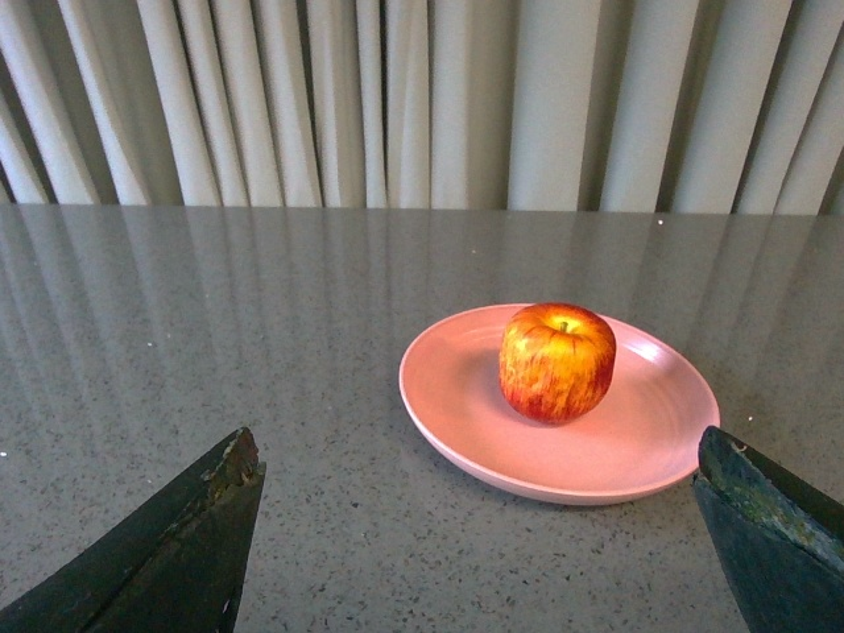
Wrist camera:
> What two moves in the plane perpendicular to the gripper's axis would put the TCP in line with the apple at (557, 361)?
To line the gripper up with the apple at (557, 361) in its own frame, it should move 6.6 cm right and 9.4 cm down.
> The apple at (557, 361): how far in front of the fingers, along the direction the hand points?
The forward distance from the fingertips along the gripper's axis to the apple at (557, 361) is 16.4 cm.
